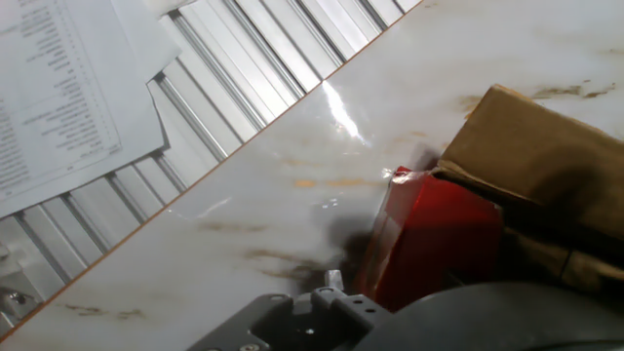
Operator: i need the depth for the point at (167, 230)
(a) 392 mm
(b) 72 mm
(c) 223 mm
(d) 127 mm
Robot: (a) 392 mm
Operator: How far does the point at (335, 130) lie from the point of view of this shot?
(a) 251 mm
(b) 163 mm
(c) 385 mm
(d) 590 mm
Robot: (c) 385 mm
Operator: Depth to the point at (546, 198), please.
(a) 232 mm
(b) 457 mm
Robot: (a) 232 mm
Operator: Could you tell me how far apart the point at (546, 198) and the point at (488, 133) really are?
(a) 228 mm
(b) 51 mm
(c) 108 mm
Robot: (b) 51 mm
Operator: Check whether the distance from the camera to the point at (19, 159) is below 700 mm.
(a) Yes
(b) No
Robot: (a) Yes
Operator: What's the distance from my viewpoint to the point at (383, 212)?
(a) 591 mm
(b) 351 mm
Robot: (b) 351 mm
Operator: What's the range from the camera to the point at (488, 133)?
(a) 46 mm
(b) 99 mm
(c) 217 mm
(d) 21 mm
Robot: (c) 217 mm
